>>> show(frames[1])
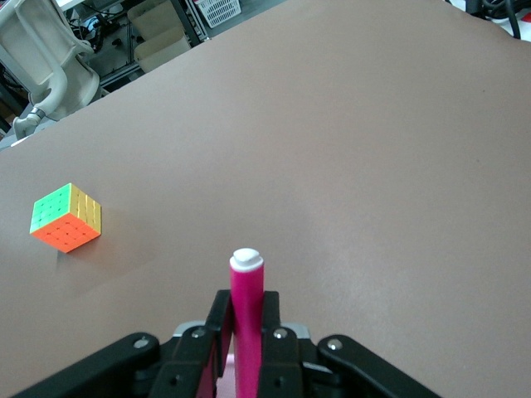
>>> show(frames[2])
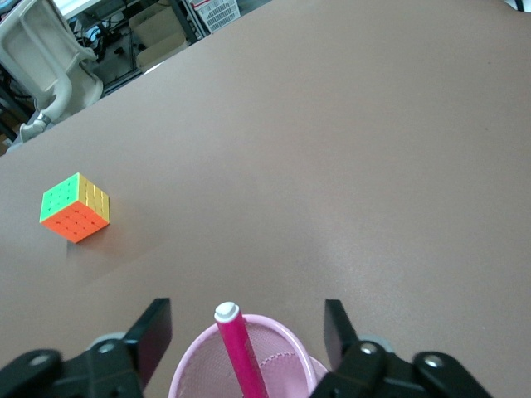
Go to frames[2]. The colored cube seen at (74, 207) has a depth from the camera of 41.4 centimeters.
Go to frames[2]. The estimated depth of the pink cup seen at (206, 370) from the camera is 21.5 centimeters.
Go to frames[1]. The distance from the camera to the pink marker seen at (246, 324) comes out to 14.3 centimeters.
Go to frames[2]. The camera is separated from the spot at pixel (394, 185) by 32.7 centimeters.
